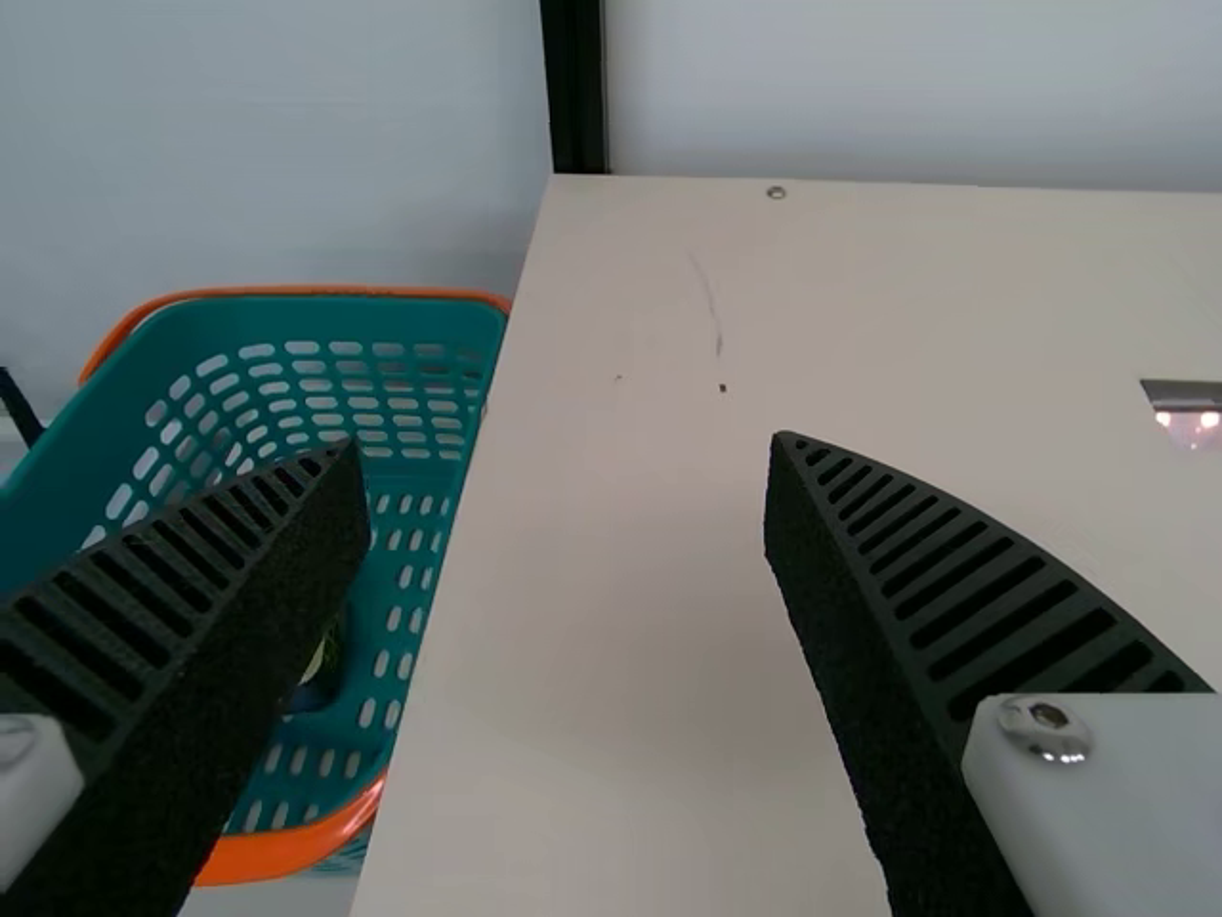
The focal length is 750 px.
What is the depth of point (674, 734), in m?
0.297
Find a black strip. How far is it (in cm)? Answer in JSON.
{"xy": [579, 142], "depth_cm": 55.0}
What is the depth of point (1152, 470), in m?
0.377
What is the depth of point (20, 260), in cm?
72.1
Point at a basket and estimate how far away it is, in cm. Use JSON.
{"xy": [231, 381], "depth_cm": 57.3}
